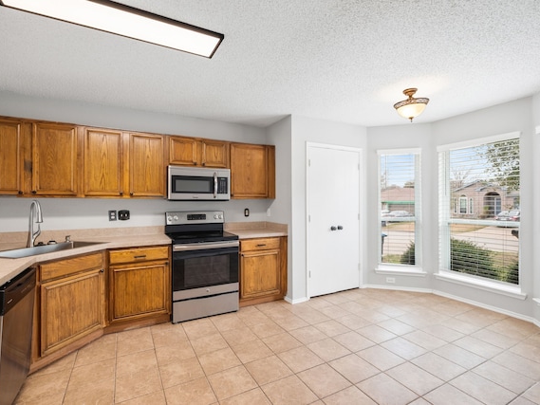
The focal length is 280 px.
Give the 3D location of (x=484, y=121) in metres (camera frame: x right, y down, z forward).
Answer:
(2.69, -1.02, 3.53)

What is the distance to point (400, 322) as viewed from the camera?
3117 mm

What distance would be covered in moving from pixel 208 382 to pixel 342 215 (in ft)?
9.19

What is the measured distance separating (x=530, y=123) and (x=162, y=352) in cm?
451

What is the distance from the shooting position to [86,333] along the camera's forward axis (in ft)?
8.43

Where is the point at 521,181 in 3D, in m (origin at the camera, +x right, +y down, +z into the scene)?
(2.88, -0.24, 3.23)

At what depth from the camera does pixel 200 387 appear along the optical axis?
2.02 m

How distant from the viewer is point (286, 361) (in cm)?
234

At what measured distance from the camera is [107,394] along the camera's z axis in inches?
76.2

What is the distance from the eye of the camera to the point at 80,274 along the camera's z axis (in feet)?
8.27

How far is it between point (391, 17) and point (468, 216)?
122 inches

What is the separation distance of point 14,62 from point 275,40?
7.11 feet

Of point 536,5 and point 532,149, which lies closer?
point 536,5

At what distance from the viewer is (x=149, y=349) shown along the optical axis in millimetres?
2542

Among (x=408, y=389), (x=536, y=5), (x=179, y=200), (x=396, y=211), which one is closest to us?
(x=536, y=5)

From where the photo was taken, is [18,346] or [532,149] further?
[532,149]

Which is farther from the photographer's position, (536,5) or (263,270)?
(263,270)

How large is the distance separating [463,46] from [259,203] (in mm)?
2988

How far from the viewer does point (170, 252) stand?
10.2ft

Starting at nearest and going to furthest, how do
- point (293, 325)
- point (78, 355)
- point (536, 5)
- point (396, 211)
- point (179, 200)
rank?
point (536, 5) < point (78, 355) < point (293, 325) < point (179, 200) < point (396, 211)

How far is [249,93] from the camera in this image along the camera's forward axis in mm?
2985

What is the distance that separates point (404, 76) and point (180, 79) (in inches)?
82.5

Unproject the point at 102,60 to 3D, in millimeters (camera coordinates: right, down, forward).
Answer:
(-1373, -1170, 2268)
